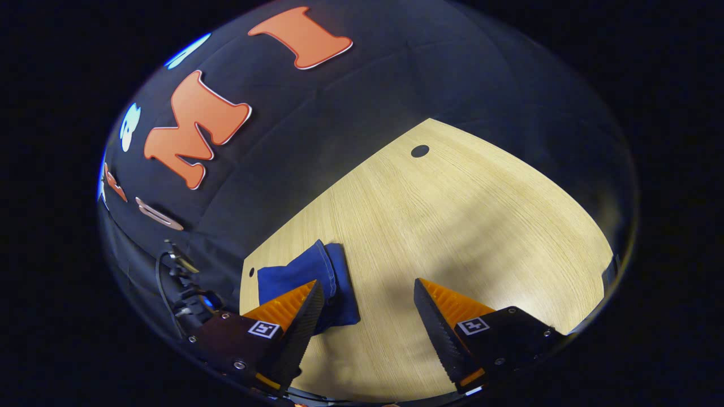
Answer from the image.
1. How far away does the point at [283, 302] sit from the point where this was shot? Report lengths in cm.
9.8 cm.
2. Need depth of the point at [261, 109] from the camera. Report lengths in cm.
33.9 cm.
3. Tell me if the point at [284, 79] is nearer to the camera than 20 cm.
No.
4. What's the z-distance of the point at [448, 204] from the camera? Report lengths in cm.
31.1 cm.
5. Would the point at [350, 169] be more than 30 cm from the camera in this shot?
Yes.
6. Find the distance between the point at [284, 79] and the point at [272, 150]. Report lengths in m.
0.230 m.
